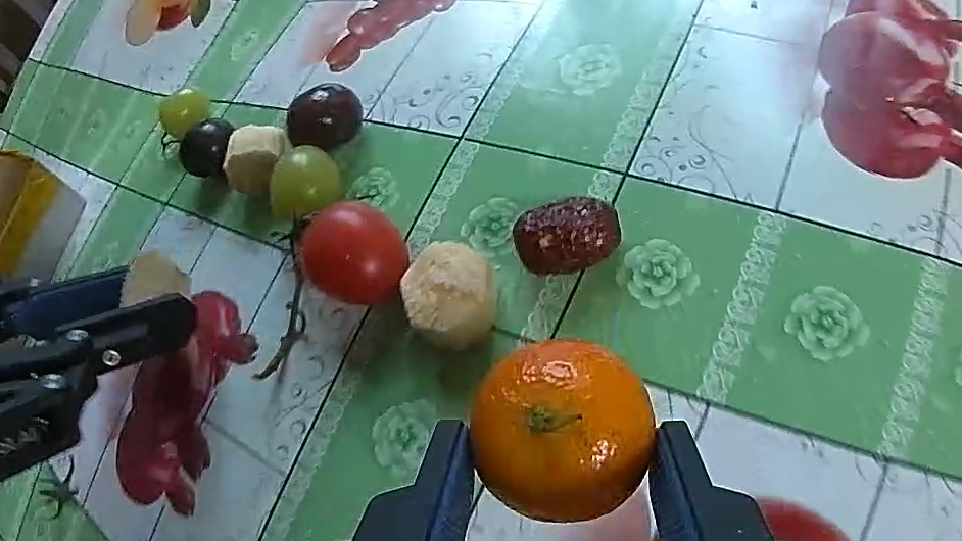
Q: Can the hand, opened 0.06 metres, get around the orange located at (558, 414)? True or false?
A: True.
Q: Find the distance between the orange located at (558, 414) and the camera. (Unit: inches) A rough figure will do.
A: It's about 4 inches away.
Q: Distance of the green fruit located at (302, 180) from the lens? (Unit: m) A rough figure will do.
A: Depth: 0.20 metres.
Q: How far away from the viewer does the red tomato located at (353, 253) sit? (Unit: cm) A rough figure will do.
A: I'd estimate 18 centimetres.
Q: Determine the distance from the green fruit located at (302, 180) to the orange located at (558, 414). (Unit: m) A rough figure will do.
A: Best guess: 0.14 metres.
